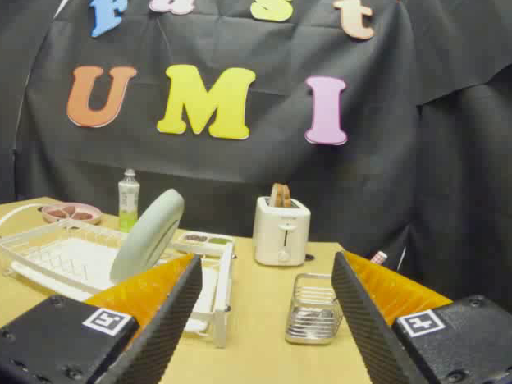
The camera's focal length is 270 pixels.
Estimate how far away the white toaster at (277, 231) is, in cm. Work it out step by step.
Actual size ~ 13.1 cm
Endpoints: (253, 229), (308, 234)
Apparent size = sqrt((308 - 253)**2 + (234 - 229)**2) = 55 px
Depth = focal length * actual size / apparent size = 270 * 13.1 / 55 = 64.3 cm
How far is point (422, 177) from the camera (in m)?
0.951
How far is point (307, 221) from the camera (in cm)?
61.0
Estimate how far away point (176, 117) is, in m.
0.959
